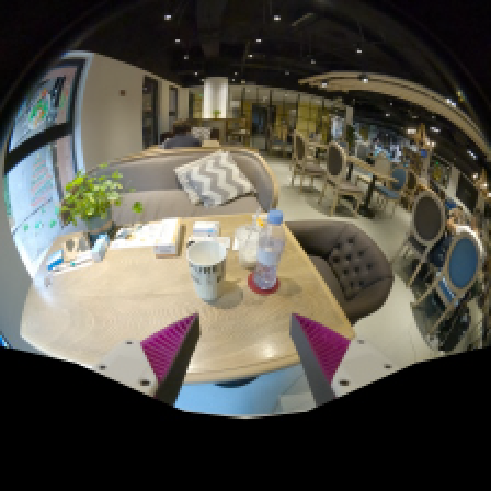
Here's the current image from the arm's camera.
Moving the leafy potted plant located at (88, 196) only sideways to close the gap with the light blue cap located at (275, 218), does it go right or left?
Right.
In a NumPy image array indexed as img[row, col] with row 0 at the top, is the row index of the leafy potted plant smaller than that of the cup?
Yes.
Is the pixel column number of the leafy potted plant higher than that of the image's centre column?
No.
